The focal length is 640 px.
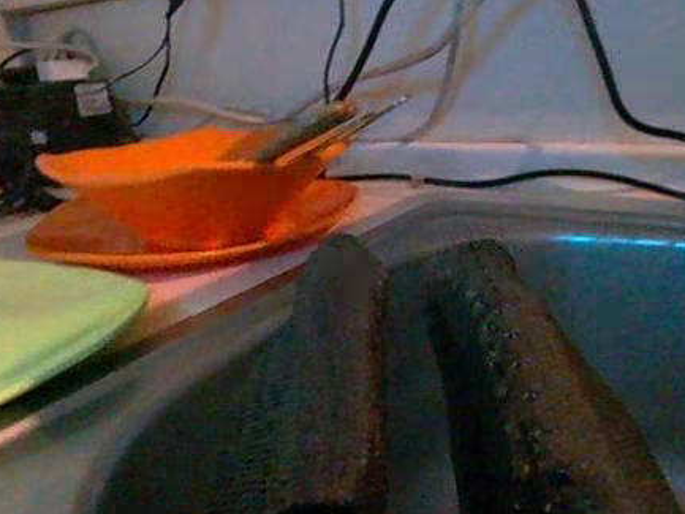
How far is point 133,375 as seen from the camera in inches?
10.06

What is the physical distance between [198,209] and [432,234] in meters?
0.151

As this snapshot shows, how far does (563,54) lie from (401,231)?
0.596ft

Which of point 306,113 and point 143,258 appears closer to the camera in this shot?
point 143,258

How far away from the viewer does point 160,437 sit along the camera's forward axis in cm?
23.5

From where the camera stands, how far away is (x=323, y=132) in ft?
1.094

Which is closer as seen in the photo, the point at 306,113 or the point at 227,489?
the point at 227,489

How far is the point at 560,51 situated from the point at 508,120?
0.067 metres

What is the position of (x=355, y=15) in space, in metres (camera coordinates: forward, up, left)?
(0.524, 0.204, -0.010)

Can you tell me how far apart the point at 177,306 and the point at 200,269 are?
0.053 m

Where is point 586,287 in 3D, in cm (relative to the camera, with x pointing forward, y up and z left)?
(39.1, -1.9, -15.1)

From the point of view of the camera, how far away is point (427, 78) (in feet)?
1.681

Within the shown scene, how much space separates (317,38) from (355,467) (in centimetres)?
53.7

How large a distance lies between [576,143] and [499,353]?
440 millimetres

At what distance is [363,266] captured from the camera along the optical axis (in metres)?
0.093

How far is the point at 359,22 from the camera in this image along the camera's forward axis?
524mm

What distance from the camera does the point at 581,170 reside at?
1.512ft

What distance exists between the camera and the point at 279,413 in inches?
2.56

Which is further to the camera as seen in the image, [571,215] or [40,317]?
[571,215]

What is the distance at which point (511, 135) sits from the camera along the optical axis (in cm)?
49.6

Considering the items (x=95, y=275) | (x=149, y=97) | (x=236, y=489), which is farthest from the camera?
(x=149, y=97)

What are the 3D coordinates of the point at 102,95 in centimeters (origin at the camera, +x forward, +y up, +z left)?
(69.1, 17.6, 26.1)

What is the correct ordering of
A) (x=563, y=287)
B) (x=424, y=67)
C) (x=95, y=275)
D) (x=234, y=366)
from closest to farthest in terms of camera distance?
1. (x=234, y=366)
2. (x=95, y=275)
3. (x=563, y=287)
4. (x=424, y=67)
